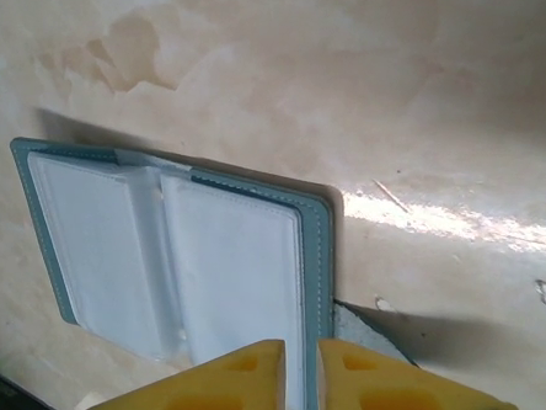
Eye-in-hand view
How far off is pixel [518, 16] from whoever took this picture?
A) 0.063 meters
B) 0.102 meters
B
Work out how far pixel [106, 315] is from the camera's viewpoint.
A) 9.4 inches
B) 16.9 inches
A
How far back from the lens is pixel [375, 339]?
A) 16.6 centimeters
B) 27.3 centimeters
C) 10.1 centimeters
A
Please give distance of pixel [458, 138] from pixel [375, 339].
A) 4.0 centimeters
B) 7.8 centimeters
B
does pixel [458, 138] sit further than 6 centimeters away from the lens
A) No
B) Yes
B
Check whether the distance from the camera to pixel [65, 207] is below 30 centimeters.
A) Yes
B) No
A
